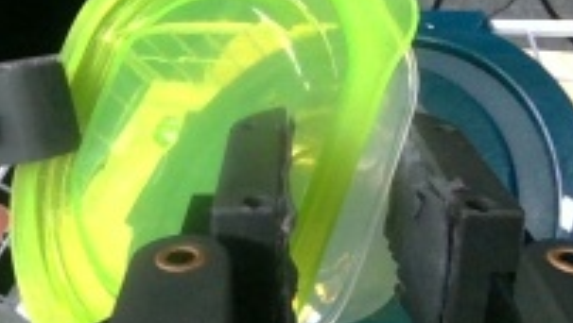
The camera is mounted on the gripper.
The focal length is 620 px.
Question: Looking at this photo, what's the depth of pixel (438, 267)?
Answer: 7.7 cm.

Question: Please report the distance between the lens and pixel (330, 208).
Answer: 10.3 cm.

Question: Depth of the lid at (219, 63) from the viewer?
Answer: 13.9 cm.

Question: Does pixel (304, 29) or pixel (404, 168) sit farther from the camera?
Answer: Pixel (304, 29).

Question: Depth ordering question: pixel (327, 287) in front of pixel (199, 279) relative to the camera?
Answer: Nope.

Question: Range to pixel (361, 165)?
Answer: 10.1 cm.

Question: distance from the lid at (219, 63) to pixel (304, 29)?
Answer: 2.5 cm.

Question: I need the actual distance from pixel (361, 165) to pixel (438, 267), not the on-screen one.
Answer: 2.8 cm.

